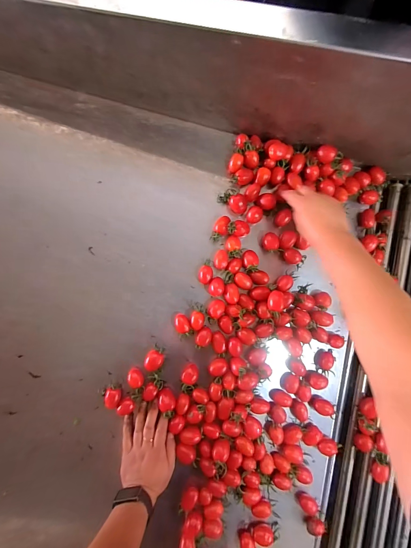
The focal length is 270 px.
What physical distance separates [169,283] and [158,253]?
59mm

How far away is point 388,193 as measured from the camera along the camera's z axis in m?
0.553

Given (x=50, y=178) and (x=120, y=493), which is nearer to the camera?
(x=120, y=493)

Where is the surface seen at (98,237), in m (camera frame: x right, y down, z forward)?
(-0.194, -0.066, 0.492)

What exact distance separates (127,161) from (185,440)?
49.8 centimetres

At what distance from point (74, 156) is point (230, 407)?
1.700 ft

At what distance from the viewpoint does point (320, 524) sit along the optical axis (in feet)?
1.539

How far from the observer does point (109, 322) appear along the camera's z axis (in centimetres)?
48.9

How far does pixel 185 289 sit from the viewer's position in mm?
503

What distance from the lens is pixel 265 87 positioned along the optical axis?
392 mm

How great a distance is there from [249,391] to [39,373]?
36.2 centimetres

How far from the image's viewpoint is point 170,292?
19.58 inches

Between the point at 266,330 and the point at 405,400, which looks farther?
the point at 266,330

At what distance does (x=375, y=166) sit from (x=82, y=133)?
0.539 meters

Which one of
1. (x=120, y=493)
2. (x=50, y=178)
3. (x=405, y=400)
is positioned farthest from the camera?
(x=50, y=178)

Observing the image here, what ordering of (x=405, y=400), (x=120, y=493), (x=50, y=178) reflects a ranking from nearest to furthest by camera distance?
(x=405, y=400) → (x=120, y=493) → (x=50, y=178)

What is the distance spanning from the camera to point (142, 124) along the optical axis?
0.502 m

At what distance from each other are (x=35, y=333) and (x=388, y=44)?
640 mm

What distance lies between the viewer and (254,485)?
0.467m

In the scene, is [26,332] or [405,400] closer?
[405,400]

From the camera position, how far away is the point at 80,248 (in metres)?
0.483

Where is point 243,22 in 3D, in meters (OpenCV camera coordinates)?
(0.044, -0.291, 0.316)

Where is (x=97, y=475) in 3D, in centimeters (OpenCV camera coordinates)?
(-18.4, 34.4, 46.5)
